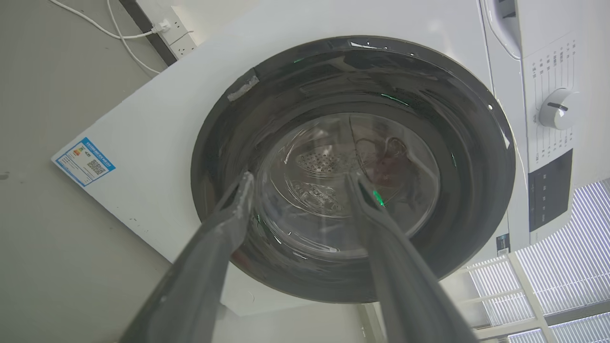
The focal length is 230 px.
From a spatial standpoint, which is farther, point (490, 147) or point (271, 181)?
point (271, 181)

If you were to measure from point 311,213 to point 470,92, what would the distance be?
1.152ft

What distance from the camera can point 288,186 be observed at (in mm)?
457

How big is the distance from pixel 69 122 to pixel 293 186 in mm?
545

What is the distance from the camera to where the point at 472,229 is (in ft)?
1.246

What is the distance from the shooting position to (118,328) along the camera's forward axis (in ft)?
1.437

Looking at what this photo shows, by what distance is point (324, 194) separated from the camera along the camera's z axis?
1.578ft

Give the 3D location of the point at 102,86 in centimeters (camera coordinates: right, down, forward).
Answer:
(-56.4, -21.9, 63.1)

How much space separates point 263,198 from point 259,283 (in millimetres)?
290

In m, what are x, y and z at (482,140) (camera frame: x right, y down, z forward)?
(0.241, -0.032, 0.308)

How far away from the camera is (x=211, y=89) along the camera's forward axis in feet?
1.070

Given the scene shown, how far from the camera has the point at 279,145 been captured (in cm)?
36.9

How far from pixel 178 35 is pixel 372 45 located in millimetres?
880

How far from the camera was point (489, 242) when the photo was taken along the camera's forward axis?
47.9cm

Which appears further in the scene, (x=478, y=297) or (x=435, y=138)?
(x=478, y=297)

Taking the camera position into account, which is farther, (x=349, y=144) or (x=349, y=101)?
(x=349, y=144)

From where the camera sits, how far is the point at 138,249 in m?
0.539

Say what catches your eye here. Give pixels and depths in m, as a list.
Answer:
- white knob (558, 108): 0.314 m
